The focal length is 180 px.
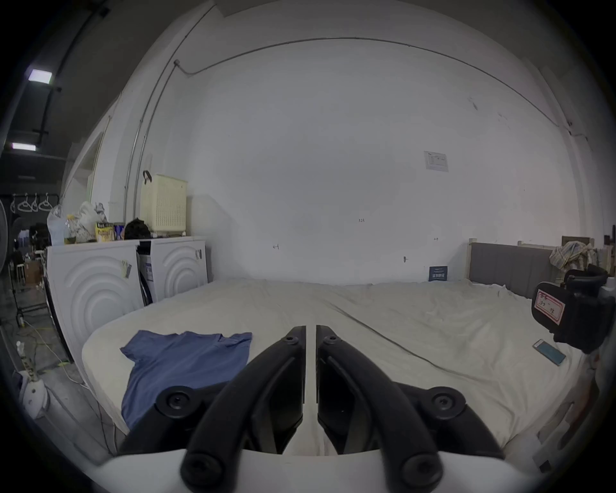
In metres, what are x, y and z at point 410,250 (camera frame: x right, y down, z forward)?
(0.765, 0.029, 1.235)

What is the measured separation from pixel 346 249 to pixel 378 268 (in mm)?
277

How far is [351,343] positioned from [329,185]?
1.099 metres

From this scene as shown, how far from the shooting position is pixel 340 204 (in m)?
1.302

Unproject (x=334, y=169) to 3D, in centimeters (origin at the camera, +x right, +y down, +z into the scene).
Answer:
(19.9, -58.0, 129.1)

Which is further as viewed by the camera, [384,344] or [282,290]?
[282,290]

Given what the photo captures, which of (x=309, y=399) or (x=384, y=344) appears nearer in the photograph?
(x=309, y=399)

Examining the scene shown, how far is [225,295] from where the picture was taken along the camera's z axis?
37.29 inches

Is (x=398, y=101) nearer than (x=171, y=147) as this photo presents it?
Yes

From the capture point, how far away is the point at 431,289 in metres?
0.980

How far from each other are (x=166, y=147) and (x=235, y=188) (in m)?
1.289

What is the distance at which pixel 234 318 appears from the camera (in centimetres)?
68.4

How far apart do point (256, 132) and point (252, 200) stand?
62.9 centimetres

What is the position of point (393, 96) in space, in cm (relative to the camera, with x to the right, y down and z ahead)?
(76.1, -133.8, 114.6)

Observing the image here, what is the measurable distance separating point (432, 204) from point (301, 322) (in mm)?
1281

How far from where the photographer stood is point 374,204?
1262 mm

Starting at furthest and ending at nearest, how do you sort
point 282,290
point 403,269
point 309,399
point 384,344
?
point 403,269 > point 282,290 > point 384,344 > point 309,399

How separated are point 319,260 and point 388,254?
20.40 inches

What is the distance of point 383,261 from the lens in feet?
4.171

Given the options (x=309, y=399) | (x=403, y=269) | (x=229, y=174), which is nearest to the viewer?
(x=309, y=399)

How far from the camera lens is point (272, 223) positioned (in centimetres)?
139.2

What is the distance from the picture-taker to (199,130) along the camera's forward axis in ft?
4.786

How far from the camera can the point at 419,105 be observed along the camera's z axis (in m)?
1.112
